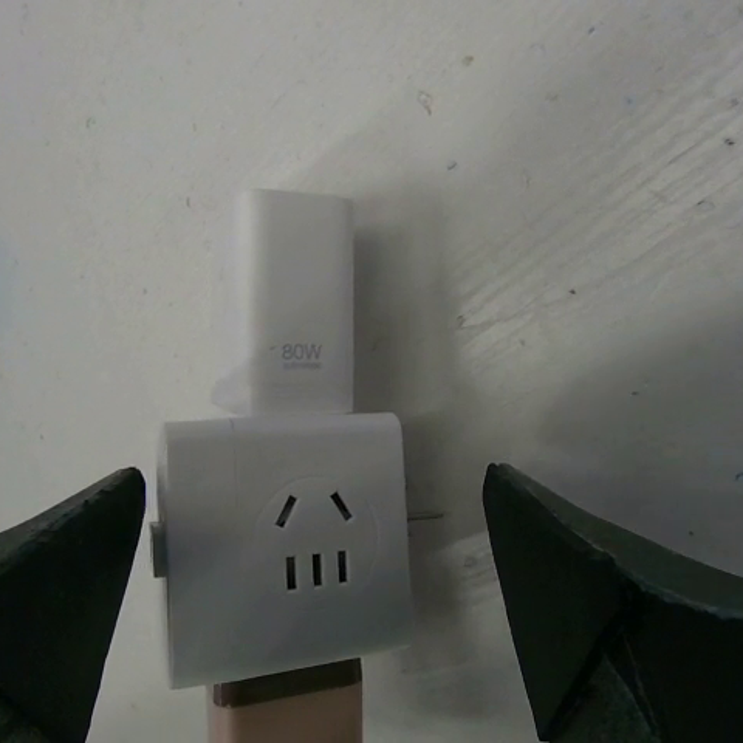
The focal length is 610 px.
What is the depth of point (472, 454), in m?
0.177
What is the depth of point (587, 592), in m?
0.088
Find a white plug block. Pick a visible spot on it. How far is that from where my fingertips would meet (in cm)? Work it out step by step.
Where the fingertips would meet: at (315, 476), depth ~ 14.8 cm
White plug block: at (282, 533), depth ~ 13.9 cm
Forward = object depth - fingertip depth = 13.9 - 14.8 = -0.9 cm
Right of the fingertips ~ -0.7 cm
Down from the fingertips ~ 1.2 cm
Total distance = sqrt(forward**2 + right**2 + down**2) = sqrt((-0.9)**2 + (-0.7)**2 + 1.2**2) = 1.7 cm
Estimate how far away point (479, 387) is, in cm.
17.3
